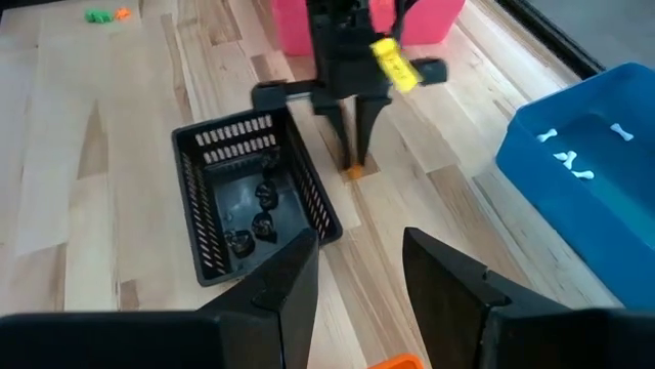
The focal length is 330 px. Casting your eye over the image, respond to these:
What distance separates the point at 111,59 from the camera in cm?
43.6

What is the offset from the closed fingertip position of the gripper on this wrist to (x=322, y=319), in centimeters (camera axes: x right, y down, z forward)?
(-2.0, 9.3, 16.6)

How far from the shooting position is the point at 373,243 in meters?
0.313

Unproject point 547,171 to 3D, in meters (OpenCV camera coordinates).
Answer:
(0.195, -0.012, 0.302)

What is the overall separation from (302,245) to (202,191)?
0.829ft

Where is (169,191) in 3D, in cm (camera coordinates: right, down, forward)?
(-16.7, 0.7, 33.6)

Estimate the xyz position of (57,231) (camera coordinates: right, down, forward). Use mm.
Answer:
(-261, 44, 309)

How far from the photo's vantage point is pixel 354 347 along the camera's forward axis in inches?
10.43

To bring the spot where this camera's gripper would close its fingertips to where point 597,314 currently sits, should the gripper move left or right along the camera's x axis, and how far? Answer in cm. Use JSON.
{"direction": "right", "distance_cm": 1.9}

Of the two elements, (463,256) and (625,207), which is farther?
(625,207)

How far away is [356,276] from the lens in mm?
296

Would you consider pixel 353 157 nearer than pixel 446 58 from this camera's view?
Yes

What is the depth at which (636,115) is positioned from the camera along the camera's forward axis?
375 mm

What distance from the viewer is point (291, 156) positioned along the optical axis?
34.8 centimetres

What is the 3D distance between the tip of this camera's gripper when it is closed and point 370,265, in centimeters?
20.1

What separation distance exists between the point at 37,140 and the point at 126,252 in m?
0.188

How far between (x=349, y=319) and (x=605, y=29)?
253.5 cm

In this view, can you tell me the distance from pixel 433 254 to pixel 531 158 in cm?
28.4

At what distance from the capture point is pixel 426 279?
83 mm

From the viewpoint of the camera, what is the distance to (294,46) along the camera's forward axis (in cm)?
43.8

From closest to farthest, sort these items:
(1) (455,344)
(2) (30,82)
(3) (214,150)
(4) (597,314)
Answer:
(4) (597,314), (1) (455,344), (3) (214,150), (2) (30,82)

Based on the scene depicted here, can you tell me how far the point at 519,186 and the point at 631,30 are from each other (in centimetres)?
242.7

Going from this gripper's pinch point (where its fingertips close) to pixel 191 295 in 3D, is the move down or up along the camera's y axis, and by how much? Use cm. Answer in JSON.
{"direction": "down", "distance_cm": 7.7}

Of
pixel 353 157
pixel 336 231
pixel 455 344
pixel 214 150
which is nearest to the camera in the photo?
pixel 455 344

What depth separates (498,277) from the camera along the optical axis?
0.071m

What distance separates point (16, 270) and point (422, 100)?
1.460 ft
